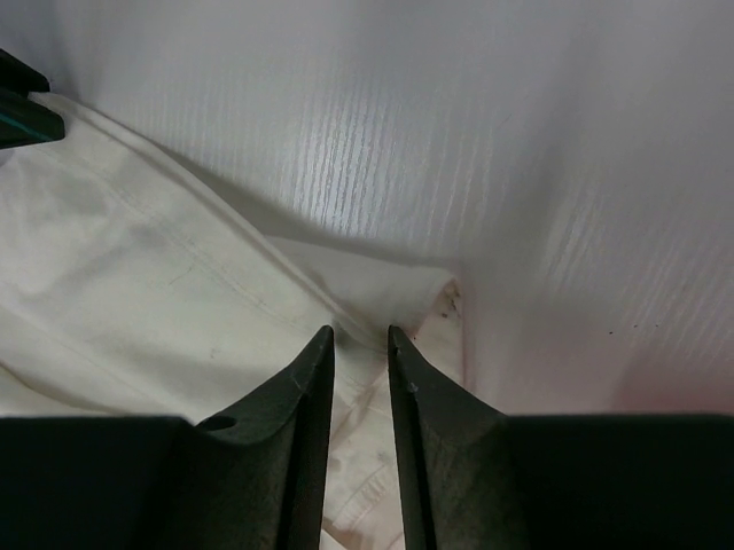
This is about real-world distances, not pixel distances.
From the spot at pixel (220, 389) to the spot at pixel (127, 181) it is 9cm.
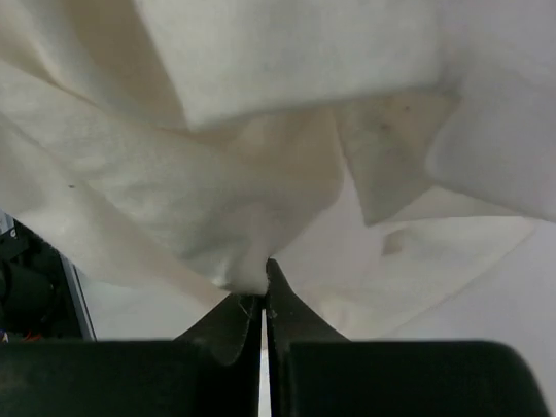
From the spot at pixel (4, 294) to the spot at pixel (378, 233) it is 32cm.
